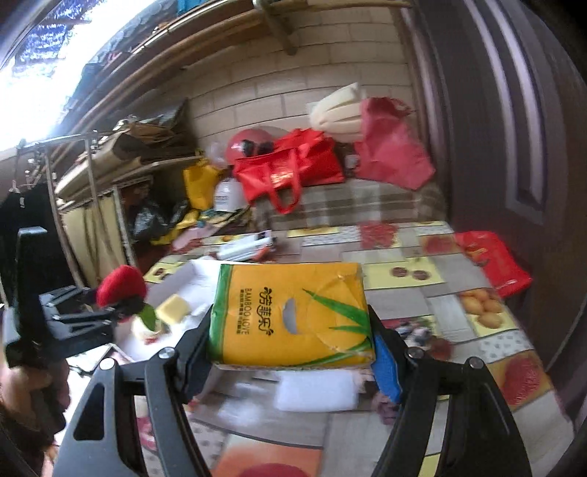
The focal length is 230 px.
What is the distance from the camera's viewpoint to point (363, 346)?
85 millimetres

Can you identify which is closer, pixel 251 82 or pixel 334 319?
pixel 334 319

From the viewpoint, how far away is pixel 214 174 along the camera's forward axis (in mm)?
1015

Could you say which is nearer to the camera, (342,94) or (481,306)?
(481,306)

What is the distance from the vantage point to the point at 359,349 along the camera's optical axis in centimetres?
8.4

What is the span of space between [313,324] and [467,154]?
84.8cm

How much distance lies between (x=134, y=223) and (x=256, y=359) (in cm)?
125.2

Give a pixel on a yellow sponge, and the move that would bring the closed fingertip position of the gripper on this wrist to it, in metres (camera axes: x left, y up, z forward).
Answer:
(172, 308), offset (0.214, -0.071, 0.225)

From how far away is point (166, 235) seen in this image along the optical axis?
1048mm

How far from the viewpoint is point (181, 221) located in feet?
3.40

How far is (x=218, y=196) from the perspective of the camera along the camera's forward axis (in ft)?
3.31

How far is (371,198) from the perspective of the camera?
2.428 ft

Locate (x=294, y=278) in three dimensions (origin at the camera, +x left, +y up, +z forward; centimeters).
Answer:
(-0.1, -1.4, 10.5)

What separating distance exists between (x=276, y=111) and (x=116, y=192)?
940 millimetres

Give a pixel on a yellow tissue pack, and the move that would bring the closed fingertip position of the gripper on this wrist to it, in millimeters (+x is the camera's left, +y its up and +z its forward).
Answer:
(293, 315), offset (0, 8, -36)

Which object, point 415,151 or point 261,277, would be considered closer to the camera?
point 261,277

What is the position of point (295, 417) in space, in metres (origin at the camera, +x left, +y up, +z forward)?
(-0.004, -0.188, 0.201)

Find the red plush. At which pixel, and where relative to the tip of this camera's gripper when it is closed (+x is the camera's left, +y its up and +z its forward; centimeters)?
(121, 286), offset (17.6, -0.3, 5.3)

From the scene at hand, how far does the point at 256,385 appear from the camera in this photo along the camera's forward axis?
0.815ft

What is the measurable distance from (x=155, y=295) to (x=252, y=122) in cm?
99.7
